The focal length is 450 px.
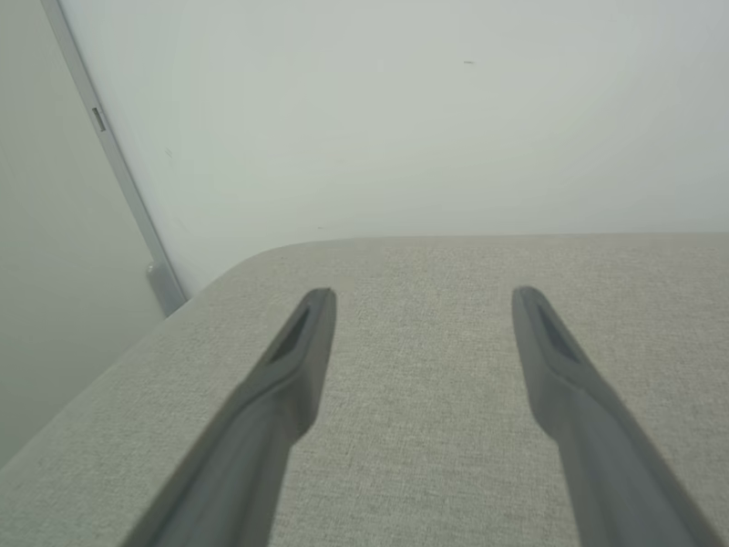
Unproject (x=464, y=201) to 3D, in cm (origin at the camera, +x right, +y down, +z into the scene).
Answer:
(14.8, -10.9, 65.4)

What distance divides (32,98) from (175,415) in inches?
24.15

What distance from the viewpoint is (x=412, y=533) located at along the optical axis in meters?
0.204

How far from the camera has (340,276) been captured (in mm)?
446

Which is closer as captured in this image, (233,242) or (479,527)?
(479,527)

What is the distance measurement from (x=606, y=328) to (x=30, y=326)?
771 mm

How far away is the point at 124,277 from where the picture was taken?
850 millimetres

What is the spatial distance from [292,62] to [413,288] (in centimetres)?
42.7

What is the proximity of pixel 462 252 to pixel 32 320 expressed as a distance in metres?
0.640

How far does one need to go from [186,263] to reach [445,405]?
773mm

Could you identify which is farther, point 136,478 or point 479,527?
point 136,478

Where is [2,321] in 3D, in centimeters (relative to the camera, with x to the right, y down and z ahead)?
(-48.9, 6.5, 67.1)

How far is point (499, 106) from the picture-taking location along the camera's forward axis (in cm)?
56.9

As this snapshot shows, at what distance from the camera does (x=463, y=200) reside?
0.653m

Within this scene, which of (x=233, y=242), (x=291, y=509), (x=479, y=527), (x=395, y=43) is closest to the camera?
(x=479, y=527)

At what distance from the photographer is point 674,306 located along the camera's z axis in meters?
0.286

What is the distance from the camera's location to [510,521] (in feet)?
0.640

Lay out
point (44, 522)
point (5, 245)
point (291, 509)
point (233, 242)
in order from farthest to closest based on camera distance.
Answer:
point (233, 242) → point (5, 245) → point (44, 522) → point (291, 509)

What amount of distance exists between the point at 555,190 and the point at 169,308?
2.474 feet

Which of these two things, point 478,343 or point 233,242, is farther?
point 233,242

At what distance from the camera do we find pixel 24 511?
286 mm

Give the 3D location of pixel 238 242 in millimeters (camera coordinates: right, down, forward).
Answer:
(-224, -57, 850)

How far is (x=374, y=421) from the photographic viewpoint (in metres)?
0.265
